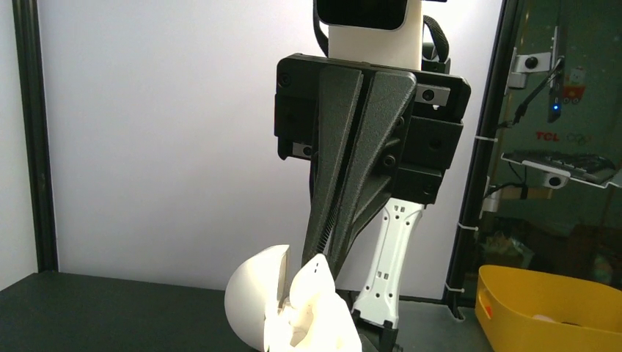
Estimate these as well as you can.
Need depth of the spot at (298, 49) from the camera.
Approximately 0.69 metres.
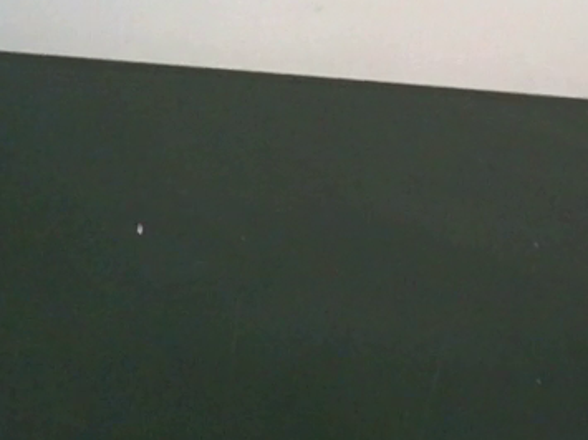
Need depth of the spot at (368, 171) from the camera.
Approximately 0.54 metres.
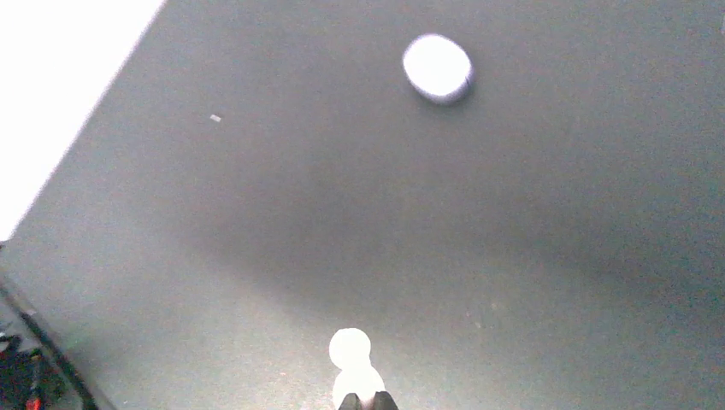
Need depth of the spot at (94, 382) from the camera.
Approximately 0.37 metres.
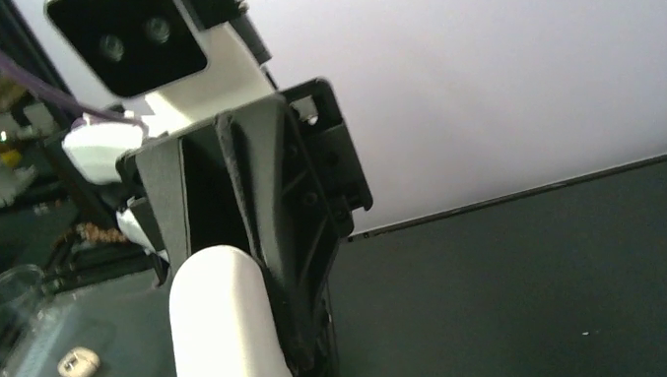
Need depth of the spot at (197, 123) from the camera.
Approximately 0.17 metres.
